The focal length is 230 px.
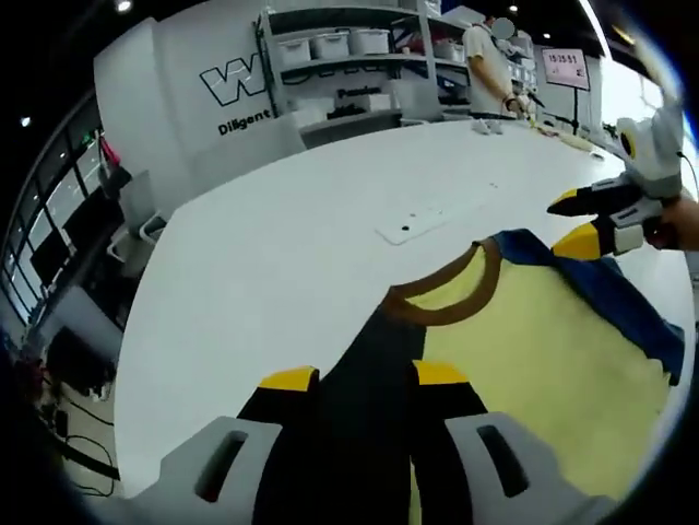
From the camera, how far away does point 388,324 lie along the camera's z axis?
0.196 meters

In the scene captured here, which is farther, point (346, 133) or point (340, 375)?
point (346, 133)

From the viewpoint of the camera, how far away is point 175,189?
1.591 meters

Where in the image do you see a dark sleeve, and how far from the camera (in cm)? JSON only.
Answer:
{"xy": [366, 361], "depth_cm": 17.3}

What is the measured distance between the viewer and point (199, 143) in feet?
5.345

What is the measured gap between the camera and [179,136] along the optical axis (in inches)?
56.08

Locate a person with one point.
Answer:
(488, 66)

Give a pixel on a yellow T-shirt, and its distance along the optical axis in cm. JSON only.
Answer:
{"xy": [525, 349], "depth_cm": 14.8}

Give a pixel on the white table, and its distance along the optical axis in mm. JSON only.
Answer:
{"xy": [273, 252], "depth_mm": 308}

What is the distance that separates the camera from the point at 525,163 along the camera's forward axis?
444mm

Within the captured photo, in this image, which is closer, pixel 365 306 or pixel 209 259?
pixel 365 306

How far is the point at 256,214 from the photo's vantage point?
40.9cm

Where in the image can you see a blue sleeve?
(612, 291)

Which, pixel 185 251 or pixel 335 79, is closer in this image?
pixel 185 251

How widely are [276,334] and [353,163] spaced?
453 millimetres

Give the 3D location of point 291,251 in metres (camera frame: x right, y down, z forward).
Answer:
(-0.086, -0.015, 0.303)

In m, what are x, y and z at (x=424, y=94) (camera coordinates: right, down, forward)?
(0.644, -1.552, 1.668)

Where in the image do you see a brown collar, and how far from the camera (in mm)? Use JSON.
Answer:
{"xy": [442, 305], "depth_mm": 199}

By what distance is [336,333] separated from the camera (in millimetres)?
201

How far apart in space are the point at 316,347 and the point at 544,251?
26.8cm

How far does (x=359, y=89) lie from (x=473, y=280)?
107.67 inches

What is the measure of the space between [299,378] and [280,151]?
0.891m

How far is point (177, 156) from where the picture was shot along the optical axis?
57.63 inches
